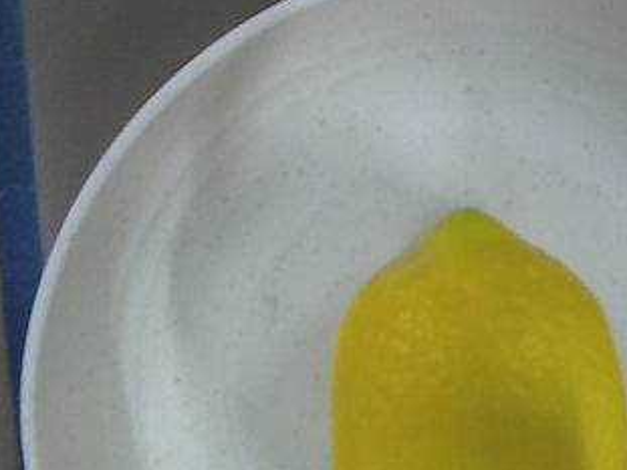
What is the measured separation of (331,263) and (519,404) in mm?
66

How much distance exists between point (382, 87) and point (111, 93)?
61 millimetres

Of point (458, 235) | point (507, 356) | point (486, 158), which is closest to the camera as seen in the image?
point (507, 356)

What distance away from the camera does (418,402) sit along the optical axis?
16.8cm

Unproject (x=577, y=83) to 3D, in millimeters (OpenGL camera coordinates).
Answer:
(59, 34, -206)

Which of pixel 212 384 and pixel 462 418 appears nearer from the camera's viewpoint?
pixel 462 418

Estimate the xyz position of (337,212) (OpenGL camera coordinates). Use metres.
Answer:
(0.006, 0.005, -0.215)

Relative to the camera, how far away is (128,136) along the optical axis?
187mm

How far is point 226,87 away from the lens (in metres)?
0.196

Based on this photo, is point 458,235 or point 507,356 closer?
point 507,356

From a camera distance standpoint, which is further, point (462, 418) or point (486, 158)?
point (486, 158)

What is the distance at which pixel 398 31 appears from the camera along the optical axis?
0.655 ft

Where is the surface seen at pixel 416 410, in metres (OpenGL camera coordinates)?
(0.019, -0.032, -0.169)

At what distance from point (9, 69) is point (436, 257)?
4.14 inches

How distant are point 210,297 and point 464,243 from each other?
6.6 centimetres

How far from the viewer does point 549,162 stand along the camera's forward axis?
212 millimetres

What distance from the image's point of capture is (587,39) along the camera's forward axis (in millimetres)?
200

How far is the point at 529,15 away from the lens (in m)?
0.197

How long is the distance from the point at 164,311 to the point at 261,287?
2.3 cm

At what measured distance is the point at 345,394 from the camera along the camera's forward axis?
0.181 meters

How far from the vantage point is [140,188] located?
20.1 cm

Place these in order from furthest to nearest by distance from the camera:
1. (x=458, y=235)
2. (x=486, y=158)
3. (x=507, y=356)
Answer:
(x=486, y=158) > (x=458, y=235) > (x=507, y=356)

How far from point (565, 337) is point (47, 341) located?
0.105m
